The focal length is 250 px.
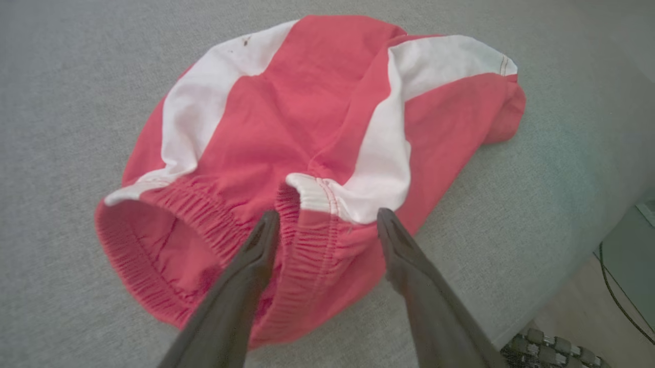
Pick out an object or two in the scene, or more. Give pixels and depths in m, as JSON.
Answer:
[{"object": "gathered elastic waistband", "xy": [307, 256], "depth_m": 0.104}]

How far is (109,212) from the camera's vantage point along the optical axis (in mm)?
115

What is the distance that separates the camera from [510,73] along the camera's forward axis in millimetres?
230

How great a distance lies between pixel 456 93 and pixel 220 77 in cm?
14.8

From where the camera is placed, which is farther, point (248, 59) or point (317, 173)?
point (248, 59)

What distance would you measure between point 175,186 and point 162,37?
0.521 ft

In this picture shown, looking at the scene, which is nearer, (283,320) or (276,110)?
(283,320)

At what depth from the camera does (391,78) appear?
0.428 ft

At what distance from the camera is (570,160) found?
0.786 feet

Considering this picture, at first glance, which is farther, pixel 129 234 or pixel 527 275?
pixel 527 275

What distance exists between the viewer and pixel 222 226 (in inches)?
4.65

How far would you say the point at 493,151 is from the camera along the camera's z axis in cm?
21.4

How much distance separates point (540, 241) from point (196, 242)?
26.0 cm

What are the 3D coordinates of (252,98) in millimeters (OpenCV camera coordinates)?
(-42, -54, 140)

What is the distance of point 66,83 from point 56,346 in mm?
172

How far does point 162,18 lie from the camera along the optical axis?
207 millimetres

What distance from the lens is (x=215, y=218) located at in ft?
0.39

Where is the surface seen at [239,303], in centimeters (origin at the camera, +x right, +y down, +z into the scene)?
(-2.3, 2.9, 6.5)
